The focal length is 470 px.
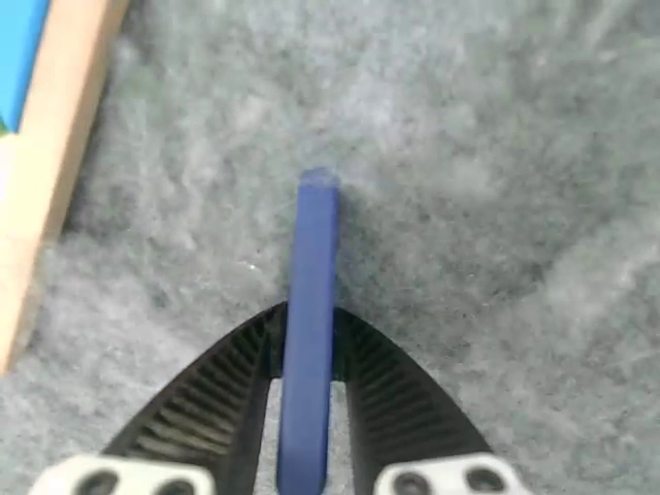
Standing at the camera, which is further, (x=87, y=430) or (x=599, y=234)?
(x=87, y=430)

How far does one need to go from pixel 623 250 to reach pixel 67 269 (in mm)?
136

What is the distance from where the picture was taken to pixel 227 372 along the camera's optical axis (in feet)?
0.323

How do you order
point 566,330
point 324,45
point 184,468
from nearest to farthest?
point 184,468, point 324,45, point 566,330

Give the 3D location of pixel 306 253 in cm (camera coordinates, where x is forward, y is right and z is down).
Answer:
(10.3, -0.4, 0.2)

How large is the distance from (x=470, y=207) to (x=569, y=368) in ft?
0.174

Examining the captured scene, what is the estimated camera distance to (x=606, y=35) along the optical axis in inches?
3.83

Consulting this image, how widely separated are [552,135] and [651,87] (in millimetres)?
22

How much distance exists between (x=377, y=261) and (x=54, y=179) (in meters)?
0.075

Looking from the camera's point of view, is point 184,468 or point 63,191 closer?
point 184,468

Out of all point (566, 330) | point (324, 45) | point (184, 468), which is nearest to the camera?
point (184, 468)

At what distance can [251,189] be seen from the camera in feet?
0.361

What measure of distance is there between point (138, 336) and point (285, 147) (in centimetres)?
6.3

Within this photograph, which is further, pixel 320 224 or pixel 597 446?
pixel 597 446

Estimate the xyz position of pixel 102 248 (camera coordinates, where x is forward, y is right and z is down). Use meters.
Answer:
(0.115, -0.054, 0.001)

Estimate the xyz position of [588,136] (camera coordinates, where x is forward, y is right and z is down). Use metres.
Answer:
(0.104, 0.058, -0.023)

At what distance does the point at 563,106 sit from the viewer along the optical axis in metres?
0.102

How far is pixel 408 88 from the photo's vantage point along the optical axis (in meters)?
0.102

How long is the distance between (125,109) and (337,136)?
47 millimetres

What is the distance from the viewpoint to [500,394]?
12.7 centimetres

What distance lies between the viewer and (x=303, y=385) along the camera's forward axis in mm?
97

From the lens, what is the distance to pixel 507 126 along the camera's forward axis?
4.10 inches

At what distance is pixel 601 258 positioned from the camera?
113mm
